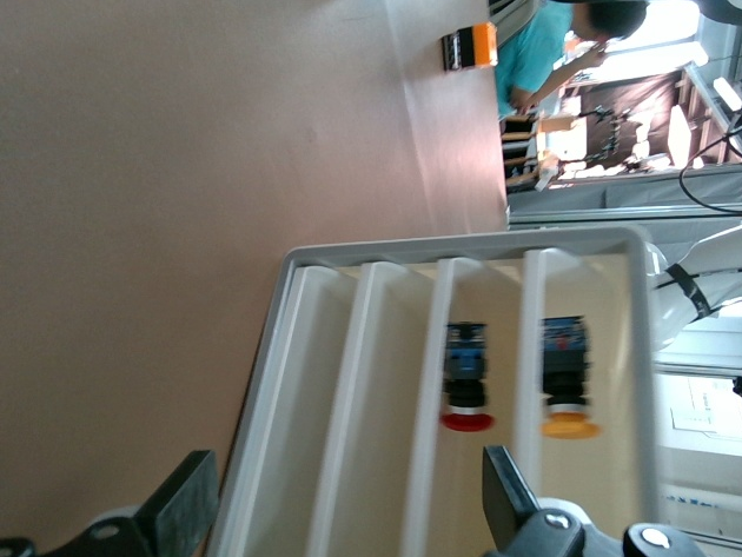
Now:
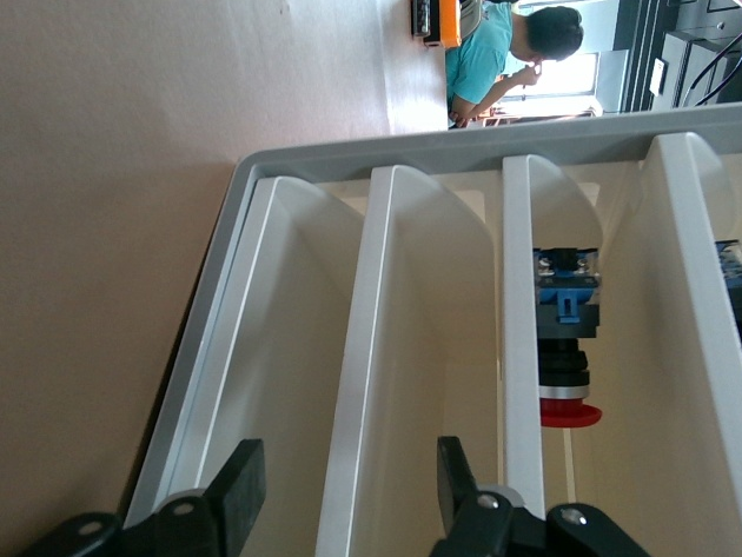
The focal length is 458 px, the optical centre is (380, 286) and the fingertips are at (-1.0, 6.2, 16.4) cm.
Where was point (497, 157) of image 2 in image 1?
[438, 256]
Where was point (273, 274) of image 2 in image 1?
[310, 322]
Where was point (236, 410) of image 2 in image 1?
[286, 409]
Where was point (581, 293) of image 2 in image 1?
[475, 352]
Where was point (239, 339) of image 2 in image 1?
[287, 368]
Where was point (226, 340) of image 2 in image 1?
[277, 373]
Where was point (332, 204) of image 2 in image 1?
[345, 278]
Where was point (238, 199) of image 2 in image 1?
[283, 282]
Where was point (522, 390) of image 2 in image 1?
[426, 415]
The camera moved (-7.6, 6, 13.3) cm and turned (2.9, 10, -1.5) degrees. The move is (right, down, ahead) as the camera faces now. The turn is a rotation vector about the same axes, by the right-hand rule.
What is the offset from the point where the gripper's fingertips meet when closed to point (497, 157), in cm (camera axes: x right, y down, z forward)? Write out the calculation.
Match in image 1: (438, 256)
Lens distortion: small
With the camera's turn undone = (438, 256) rotated by (-2.9, -10, 1.5) degrees = (358, 280)
Parallax in x = 358 − 497 = -139 px
Pixels from centre = 358 − 380 = -22 px
Depth = (focal length × move right − pixels from centre × move ahead) ÷ parallax = (458 × (-7.6) − (-22) × 13.3) ÷ (-139) = (-3480.8 − (-292.6)) ÷ (-139) = -3188.2 ÷ (-139) = 22.9 cm
Right of the camera = (x − centre x) × depth ÷ focal length = (497 − 380) × 22.9 ÷ 458 = 5.8 cm
Down from the camera = (y − centre y) × depth ÷ focal length = (157 − 286) × 22.9 ÷ 458 = -6.5 cm
Offset = (right, down, depth) − fingertips = (5.8, -6.5, 22.9) − (-1.0, 6.2, 16.4) = (6.8, -12.7, 6.5) cm
Is that point where the fingertips would close? no
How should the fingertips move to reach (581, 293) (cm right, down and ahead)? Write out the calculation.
Match in image 1: (475, 352)
Lens distortion: small
With the camera's turn undone = (475, 352) rotated by (-2.9, -10, 1.5) degrees = (392, 376)
Parallax in x = 392 − 581 = -189 px
Pixels from centre = 392 − 380 = 12 px
Depth = (focal length × move right − pixels from centre × move ahead) ÷ parallax = (458 × (-7.6) − 12 × 13.3) ÷ (-189) = (-3480.8 − 159.6) ÷ (-189) = -3640.4 ÷ (-189) = 19.3 cm
Right of the camera = (x − centre x) × depth ÷ focal length = (581 − 380) × 19.3 ÷ 458 = 8.5 cm
Down from the camera = (y − centre y) × depth ÷ focal length = (293 − 286) × 19.3 ÷ 458 = 0.3 cm
Offset = (right, down, depth) − fingertips = (8.5, 0.3, 19.3) − (-1.0, 6.2, 16.4) = (9.5, -5.9, 2.9) cm
Is that point where the fingertips would close? no
